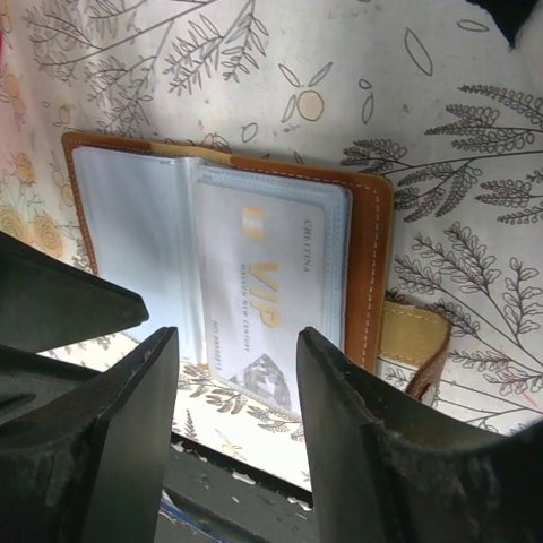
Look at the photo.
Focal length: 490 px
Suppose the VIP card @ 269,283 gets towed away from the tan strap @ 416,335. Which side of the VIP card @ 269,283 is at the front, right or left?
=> left
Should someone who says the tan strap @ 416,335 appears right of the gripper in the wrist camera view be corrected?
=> no
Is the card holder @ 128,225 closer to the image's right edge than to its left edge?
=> no
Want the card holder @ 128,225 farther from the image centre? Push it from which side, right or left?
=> right
